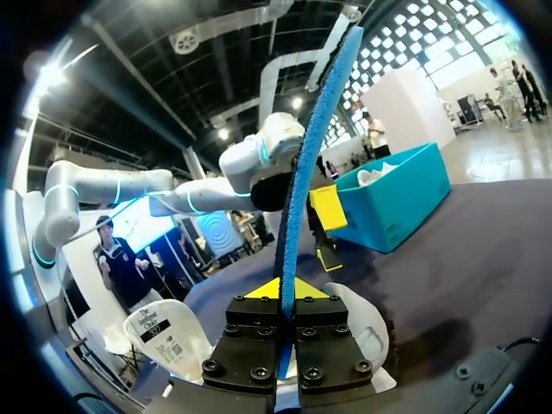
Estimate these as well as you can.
1. Tell me how much more distant pixel [358, 209] is than the tongue label at [163, 331]. In centimetres, please. Leave out the unit.
22.4
2. For my depth test, please say which of pixel [199, 147] and pixel [155, 226] is the farther object.
pixel [199, 147]
3. Would you say pixel [155, 260] is behind pixel [380, 79], depth-wise, from the camera's view? Write 1 for yes and 0 for no.
0
4. I need to know if pixel [233, 152] is closer than 80 cm to the camera. Write 1 for yes and 0 for no.
1
5. pixel [209, 311] further than 100 cm from cam
Write 1 for yes and 0 for no.
0
